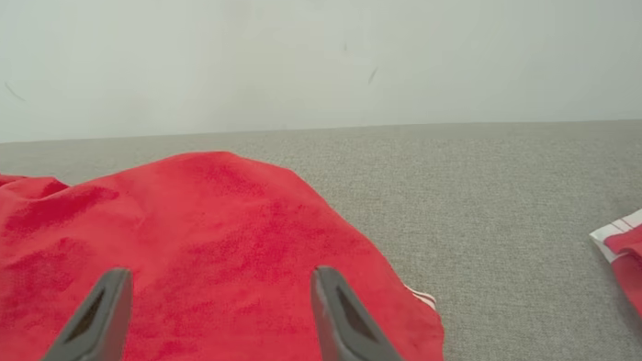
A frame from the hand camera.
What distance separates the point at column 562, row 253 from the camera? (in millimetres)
279
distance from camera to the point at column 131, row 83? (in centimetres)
63.7
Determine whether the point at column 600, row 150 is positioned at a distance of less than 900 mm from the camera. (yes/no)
yes
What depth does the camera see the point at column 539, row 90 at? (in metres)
0.588
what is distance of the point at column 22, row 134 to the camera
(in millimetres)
710
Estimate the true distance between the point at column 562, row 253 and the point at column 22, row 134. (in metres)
0.788
